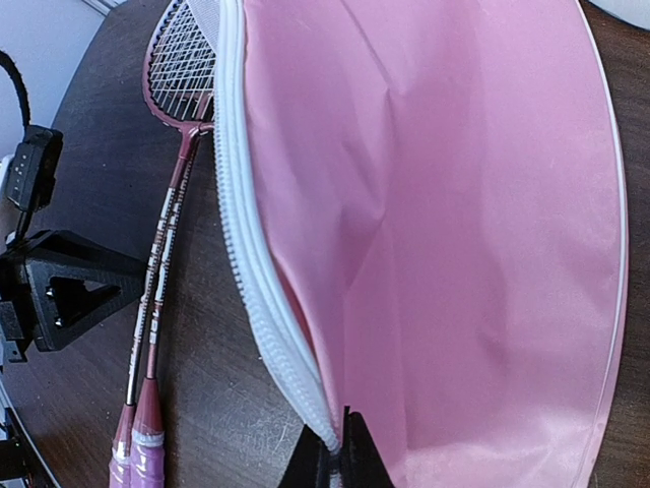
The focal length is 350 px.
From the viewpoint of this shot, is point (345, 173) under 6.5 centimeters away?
no
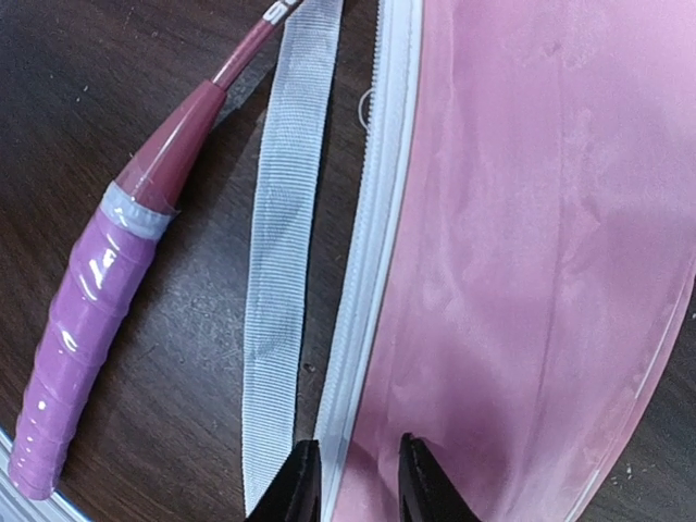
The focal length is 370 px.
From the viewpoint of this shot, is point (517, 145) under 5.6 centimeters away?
no
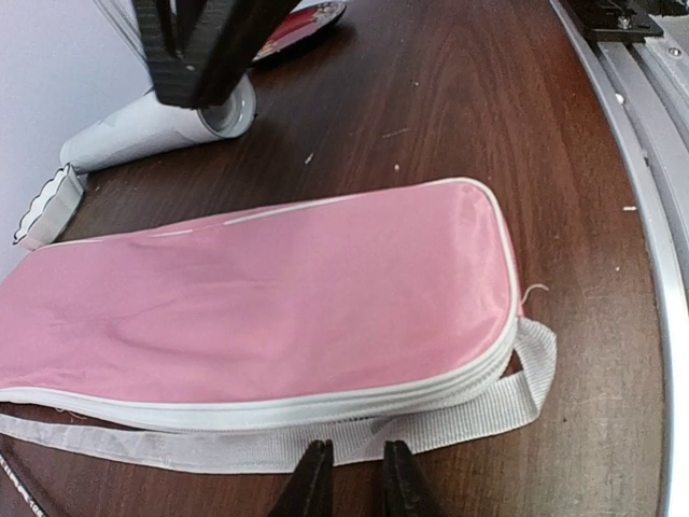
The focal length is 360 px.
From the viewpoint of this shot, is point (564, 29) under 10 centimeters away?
no
